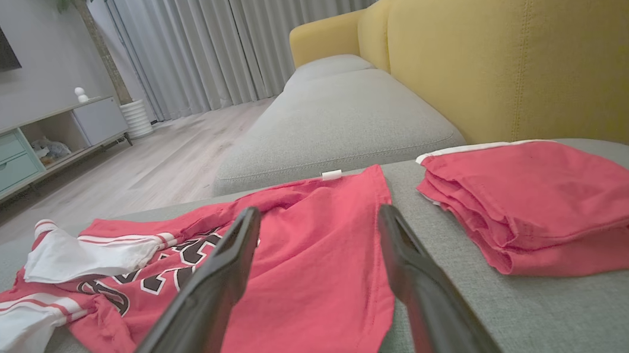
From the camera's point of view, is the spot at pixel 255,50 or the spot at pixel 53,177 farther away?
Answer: The spot at pixel 255,50
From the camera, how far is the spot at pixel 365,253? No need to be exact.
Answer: 24 cm
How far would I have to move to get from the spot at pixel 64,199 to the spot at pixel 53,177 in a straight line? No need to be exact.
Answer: 86 cm
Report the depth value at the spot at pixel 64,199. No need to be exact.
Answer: 182 cm
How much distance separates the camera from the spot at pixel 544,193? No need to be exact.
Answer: 23 cm
